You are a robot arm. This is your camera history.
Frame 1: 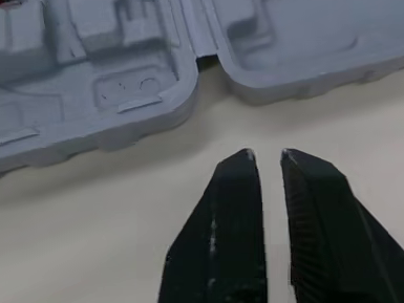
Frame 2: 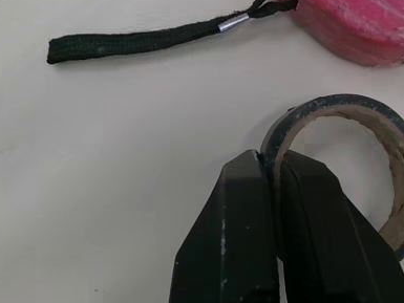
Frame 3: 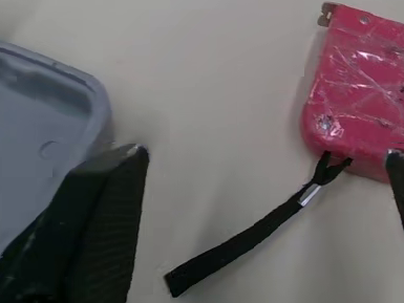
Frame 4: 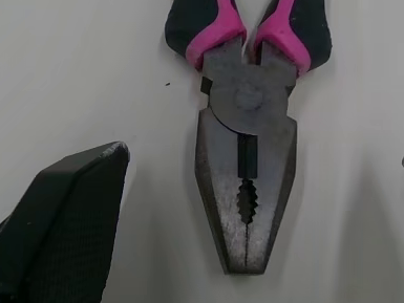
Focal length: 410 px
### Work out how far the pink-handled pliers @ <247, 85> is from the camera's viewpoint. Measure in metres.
Approximately 0.107 meters.

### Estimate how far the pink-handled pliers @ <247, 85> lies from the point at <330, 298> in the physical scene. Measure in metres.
Estimated: 0.057 meters.

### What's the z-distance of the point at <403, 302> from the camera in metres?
It's about 0.100 meters away.

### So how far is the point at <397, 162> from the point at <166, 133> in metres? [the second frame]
Best guess: 0.060 meters.

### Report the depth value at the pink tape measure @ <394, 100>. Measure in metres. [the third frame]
0.126 meters or so.

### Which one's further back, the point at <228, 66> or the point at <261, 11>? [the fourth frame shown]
The point at <261, 11> lies farther out.

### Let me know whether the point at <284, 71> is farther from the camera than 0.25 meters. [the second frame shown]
no

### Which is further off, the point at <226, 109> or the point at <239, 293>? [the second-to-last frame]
The point at <226, 109>, I'd say.

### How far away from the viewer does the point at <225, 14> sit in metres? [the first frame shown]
Somewhere near 0.147 meters.

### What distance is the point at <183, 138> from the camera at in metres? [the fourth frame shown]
The camera is 0.114 meters from the point at <183, 138>.

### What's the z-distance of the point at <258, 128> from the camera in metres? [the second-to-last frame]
About 0.138 meters from the camera.

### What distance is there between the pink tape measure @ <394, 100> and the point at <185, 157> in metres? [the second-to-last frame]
Estimated: 0.070 meters.

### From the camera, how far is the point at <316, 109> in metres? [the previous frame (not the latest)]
Around 0.129 meters.

